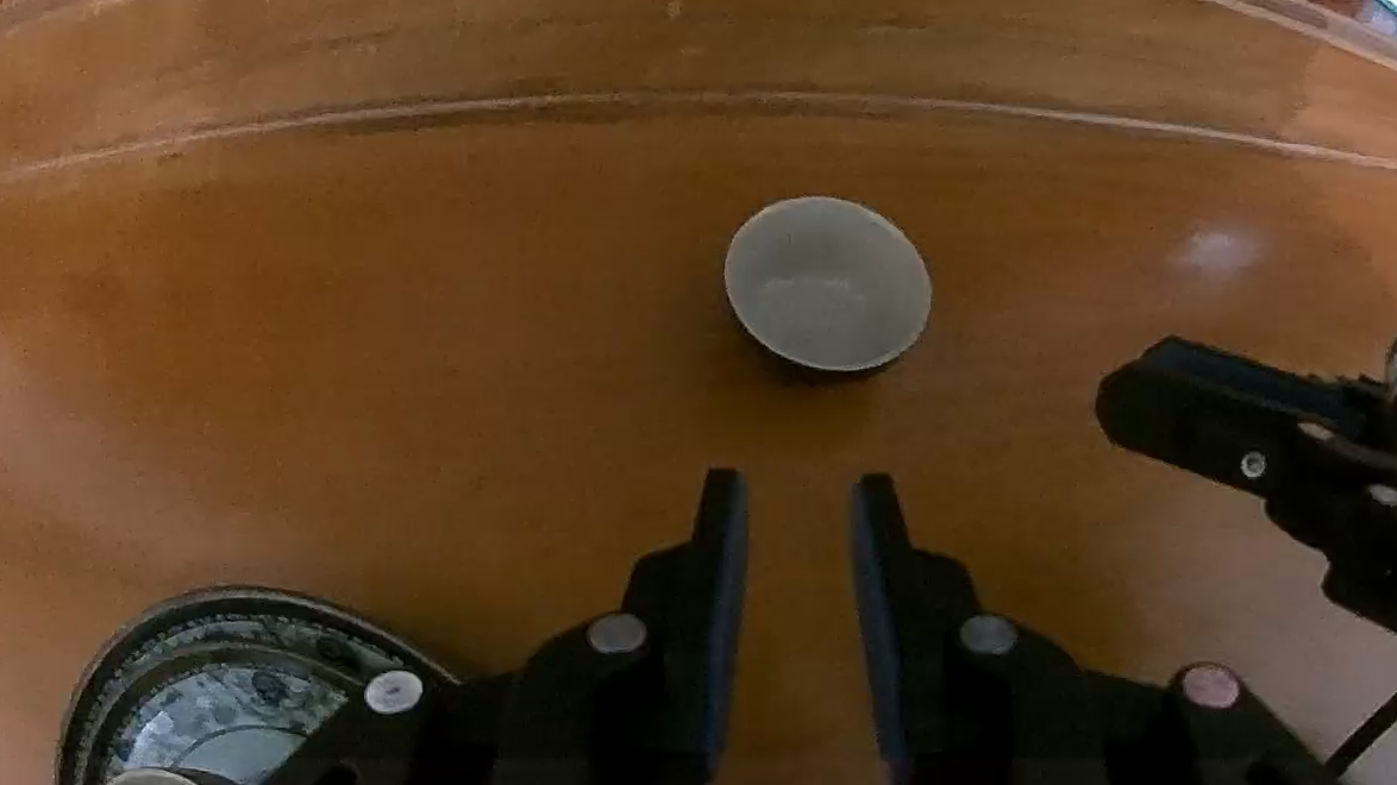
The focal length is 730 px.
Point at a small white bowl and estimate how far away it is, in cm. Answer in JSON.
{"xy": [828, 297], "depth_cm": 21.3}
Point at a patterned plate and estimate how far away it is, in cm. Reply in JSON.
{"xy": [227, 684], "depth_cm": 12.6}
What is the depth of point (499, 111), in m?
0.259
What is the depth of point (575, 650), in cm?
7.6
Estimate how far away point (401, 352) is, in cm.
20.6
